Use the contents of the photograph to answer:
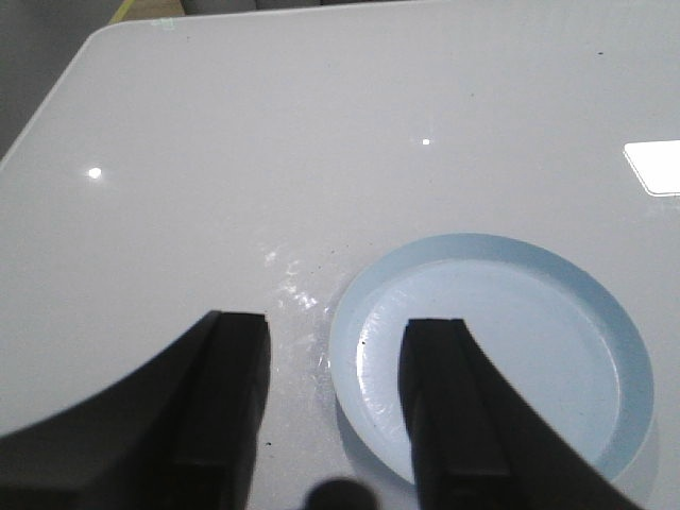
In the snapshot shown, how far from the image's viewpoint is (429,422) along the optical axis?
0.09 metres

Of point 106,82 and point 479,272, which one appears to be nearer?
point 479,272

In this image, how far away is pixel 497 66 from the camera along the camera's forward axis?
0.57m

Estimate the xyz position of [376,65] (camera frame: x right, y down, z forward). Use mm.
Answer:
(41, -189, 596)

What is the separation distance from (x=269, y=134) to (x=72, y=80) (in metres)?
0.28

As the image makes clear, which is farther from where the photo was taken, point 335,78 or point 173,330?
point 335,78

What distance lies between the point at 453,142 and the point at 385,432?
282mm

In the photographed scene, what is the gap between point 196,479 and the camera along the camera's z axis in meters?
0.08

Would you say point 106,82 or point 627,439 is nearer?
point 627,439

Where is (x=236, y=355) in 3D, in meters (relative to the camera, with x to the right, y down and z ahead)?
(-0.020, 0.024, 0.100)

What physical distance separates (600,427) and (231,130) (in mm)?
404

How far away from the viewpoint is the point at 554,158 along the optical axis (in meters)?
0.46

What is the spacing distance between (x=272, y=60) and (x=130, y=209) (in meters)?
0.27

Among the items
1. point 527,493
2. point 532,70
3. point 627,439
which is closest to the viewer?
point 527,493

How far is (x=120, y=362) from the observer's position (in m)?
0.34

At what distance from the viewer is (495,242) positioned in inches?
14.91

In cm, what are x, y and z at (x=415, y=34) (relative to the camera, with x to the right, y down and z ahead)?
(9.2, -24.1, 64.1)

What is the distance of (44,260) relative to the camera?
414 mm

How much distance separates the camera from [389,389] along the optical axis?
31.6 cm

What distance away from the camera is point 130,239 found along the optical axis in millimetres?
424

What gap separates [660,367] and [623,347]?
23mm

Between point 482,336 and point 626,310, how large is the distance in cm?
8.8

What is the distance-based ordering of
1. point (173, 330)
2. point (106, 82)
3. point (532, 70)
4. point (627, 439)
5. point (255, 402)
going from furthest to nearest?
point (106, 82)
point (532, 70)
point (173, 330)
point (627, 439)
point (255, 402)
